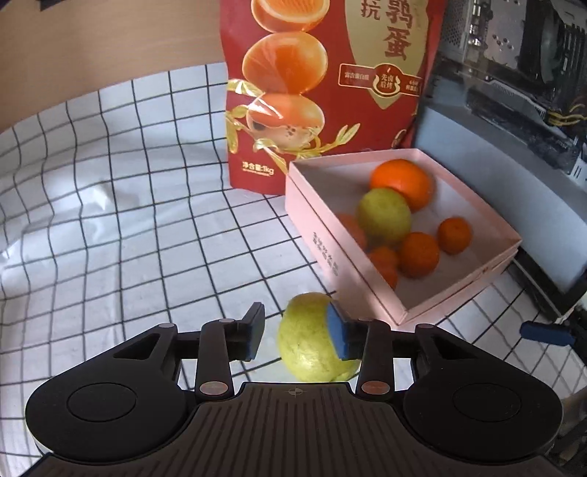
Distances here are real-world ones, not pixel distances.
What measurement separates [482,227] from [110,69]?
1.598ft

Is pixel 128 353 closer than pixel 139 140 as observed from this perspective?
Yes

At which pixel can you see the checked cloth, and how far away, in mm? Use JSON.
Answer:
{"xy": [109, 219], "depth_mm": 262}

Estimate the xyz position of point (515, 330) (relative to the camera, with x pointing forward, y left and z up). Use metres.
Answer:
(0.215, -0.242, -0.098)

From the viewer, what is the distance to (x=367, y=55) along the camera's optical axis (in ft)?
0.775

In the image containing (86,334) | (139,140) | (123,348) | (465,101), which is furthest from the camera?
(465,101)

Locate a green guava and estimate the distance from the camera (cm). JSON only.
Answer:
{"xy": [312, 339], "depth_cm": 14.6}

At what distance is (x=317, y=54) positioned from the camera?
230 mm

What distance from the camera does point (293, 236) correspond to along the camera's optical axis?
298 millimetres

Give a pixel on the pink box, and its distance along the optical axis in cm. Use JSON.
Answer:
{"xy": [323, 235], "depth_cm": 24.1}

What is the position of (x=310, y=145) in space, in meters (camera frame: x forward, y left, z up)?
(0.296, -0.019, 0.108)

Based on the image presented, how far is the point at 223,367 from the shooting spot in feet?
0.228

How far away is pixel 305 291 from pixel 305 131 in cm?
17.0

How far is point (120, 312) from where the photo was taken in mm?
214

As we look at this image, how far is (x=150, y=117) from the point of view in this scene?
28.9 centimetres

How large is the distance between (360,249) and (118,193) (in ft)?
0.871

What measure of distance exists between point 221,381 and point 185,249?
234 mm

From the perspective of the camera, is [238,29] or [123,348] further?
[238,29]

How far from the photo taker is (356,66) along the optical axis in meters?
0.244

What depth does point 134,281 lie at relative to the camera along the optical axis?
240 millimetres
